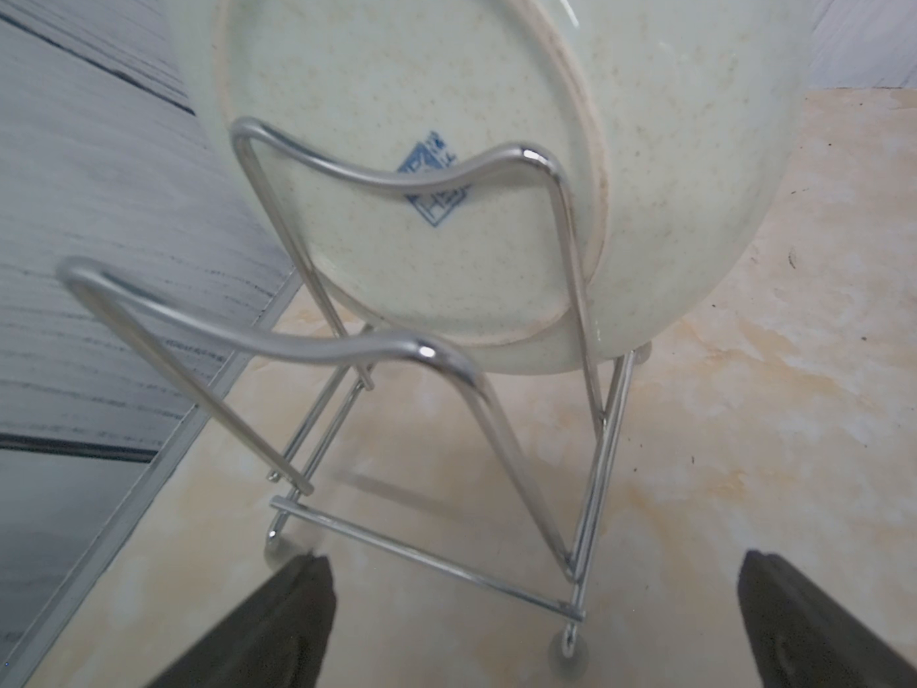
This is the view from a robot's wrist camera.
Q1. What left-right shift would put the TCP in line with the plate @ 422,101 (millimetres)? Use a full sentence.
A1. The left/right gap between the gripper fingers and the plate @ 422,101 measures 21 millimetres to the left.

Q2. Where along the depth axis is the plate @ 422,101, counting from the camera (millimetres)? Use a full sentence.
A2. The scene depth at the plate @ 422,101 is 95 millimetres.

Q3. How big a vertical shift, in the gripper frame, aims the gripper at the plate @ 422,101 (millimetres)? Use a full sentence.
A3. The end-effector-frame vertical offset from the gripper line to the plate @ 422,101 comes out to 84 millimetres up.

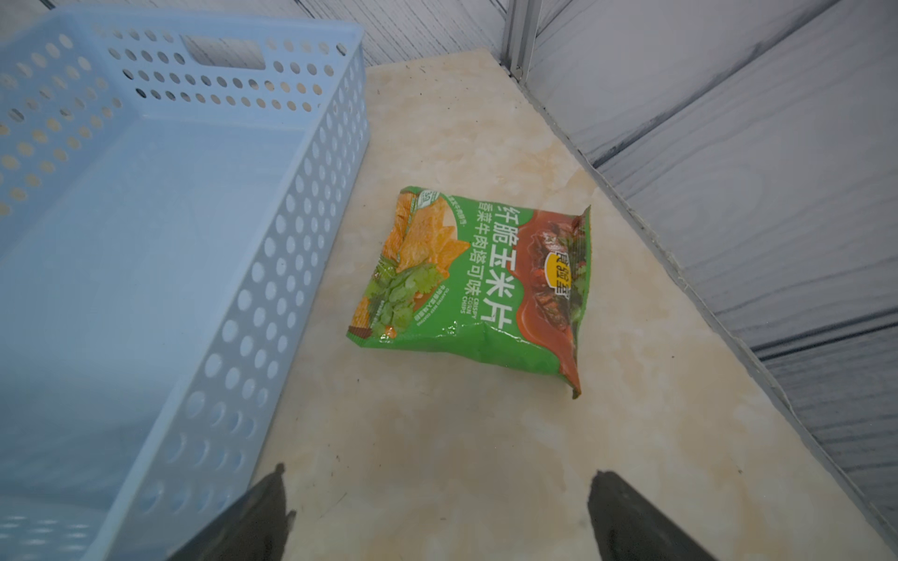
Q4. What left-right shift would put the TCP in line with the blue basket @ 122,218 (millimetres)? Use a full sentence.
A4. The left/right gap between the gripper fingers and the blue basket @ 122,218 measures 246 millimetres to the left.

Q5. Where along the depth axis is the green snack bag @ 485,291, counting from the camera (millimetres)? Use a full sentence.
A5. The scene depth at the green snack bag @ 485,291 is 172 millimetres.

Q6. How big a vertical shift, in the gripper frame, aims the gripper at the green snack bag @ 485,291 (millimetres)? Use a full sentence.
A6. The end-effector-frame vertical offset from the gripper line to the green snack bag @ 485,291 comes out to 15 millimetres up.

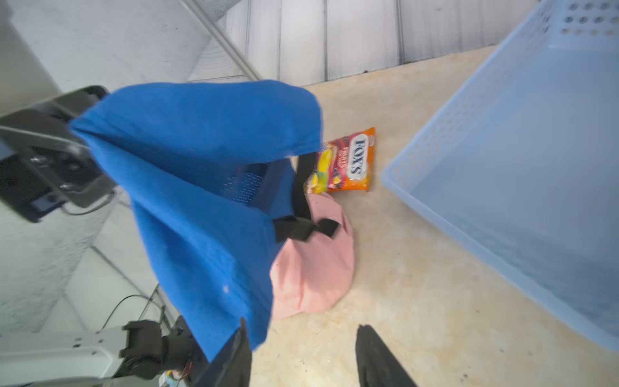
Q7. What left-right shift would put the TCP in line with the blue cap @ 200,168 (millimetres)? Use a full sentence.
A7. The left/right gap between the gripper fingers and the blue cap @ 200,168 measures 63 millimetres to the left.

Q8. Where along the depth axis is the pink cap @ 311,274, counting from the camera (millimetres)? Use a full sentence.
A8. The scene depth at the pink cap @ 311,274 is 340 millimetres.

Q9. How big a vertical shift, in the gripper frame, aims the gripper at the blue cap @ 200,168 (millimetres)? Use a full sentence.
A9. The end-effector-frame vertical offset from the gripper line to the blue cap @ 200,168 comes out to 49 millimetres up.

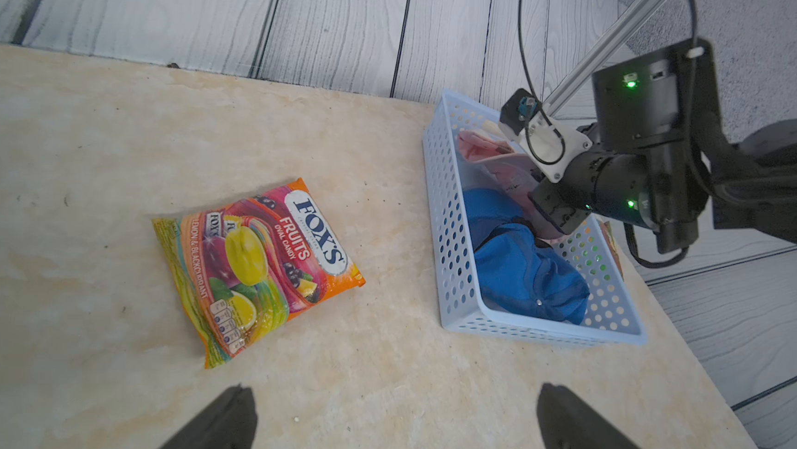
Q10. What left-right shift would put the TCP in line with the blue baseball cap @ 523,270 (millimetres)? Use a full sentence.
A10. The left/right gap between the gripper fingers and the blue baseball cap @ 523,270 measures 160 millimetres to the right.

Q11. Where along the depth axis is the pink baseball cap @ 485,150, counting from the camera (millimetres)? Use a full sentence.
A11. The scene depth at the pink baseball cap @ 485,150 is 426 millimetres.

